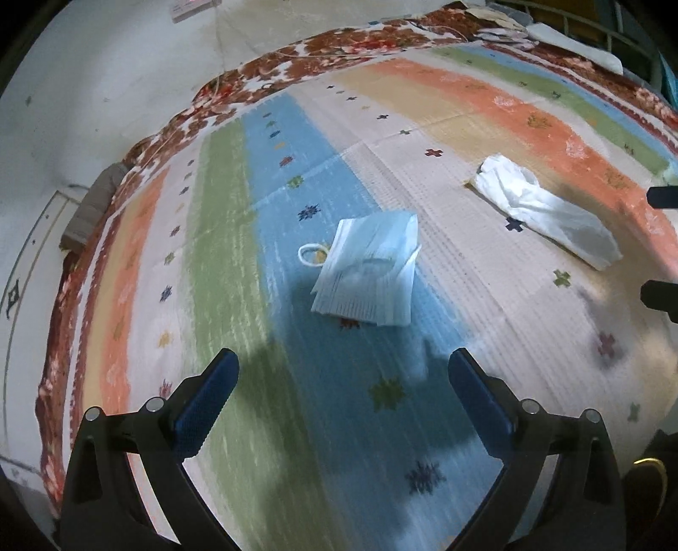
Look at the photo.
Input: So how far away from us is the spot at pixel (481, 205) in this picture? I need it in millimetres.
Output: 189
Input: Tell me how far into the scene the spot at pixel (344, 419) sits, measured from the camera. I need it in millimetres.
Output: 145
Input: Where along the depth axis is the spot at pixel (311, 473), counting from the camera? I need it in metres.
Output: 0.131
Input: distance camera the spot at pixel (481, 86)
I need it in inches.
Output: 12.1
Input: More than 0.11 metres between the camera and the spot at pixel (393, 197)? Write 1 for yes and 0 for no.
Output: 1
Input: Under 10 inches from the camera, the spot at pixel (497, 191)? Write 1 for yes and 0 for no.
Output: 1
